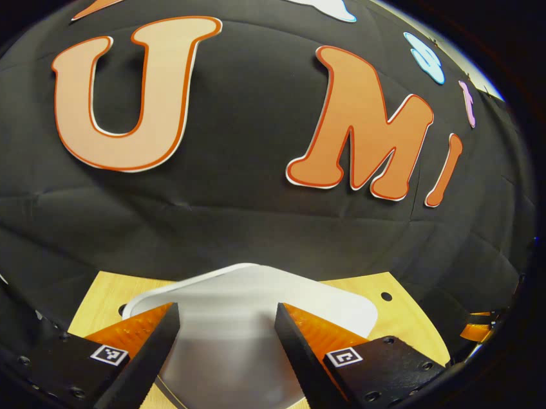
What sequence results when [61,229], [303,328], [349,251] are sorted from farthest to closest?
[349,251], [61,229], [303,328]

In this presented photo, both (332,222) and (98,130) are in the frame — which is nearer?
(98,130)

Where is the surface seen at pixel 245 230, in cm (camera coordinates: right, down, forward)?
(-5.5, 6.0, 41.6)

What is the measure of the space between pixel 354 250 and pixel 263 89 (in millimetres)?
535

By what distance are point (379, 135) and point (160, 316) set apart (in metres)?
0.462

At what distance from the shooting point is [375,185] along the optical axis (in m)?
0.432

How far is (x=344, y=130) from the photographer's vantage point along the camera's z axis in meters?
0.338

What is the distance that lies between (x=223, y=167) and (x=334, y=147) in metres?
0.202

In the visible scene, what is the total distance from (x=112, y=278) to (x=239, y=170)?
21.70 inches

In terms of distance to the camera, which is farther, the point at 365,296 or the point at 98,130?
the point at 365,296

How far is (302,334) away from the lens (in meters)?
0.098

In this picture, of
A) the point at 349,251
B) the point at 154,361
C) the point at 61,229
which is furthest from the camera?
the point at 349,251

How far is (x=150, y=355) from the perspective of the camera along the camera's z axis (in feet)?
0.203

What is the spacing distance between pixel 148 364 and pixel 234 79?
1.164 ft

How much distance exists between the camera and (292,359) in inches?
3.50

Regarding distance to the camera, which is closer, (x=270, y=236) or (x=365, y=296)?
(x=270, y=236)

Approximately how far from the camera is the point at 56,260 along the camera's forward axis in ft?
1.016

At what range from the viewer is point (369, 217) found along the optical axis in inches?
19.77

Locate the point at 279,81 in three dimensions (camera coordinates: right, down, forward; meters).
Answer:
(0.023, -0.215, 0.269)

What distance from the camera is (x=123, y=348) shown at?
5.5 cm

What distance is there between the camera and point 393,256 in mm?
702

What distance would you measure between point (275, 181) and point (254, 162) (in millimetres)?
57

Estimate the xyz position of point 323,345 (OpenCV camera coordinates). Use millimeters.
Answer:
(32, 82, 83)
